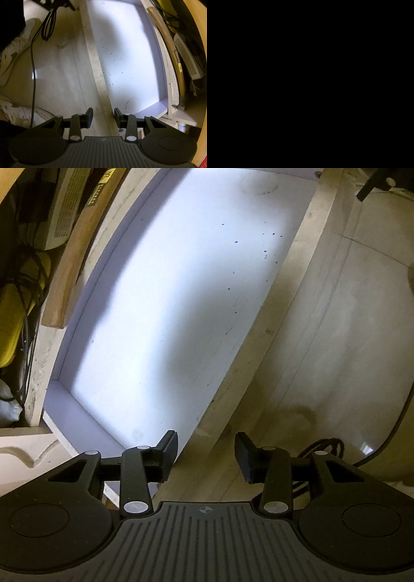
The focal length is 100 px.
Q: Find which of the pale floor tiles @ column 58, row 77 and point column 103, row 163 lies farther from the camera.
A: The pale floor tiles @ column 58, row 77.
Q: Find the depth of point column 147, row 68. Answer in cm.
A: 27.9 cm.
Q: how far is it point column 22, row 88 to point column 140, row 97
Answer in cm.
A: 38.3 cm.
